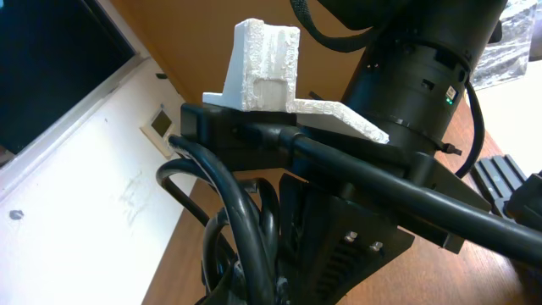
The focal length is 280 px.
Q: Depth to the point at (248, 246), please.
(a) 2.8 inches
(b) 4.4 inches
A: a
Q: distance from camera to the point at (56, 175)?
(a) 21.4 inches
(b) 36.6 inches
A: a
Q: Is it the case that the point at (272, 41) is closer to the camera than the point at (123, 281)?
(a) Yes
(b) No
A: a
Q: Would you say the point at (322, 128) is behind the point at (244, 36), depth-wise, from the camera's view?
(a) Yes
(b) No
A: a
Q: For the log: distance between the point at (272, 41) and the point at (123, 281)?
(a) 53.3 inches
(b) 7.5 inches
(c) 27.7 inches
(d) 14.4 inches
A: c
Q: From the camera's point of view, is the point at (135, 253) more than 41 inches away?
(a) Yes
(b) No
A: b
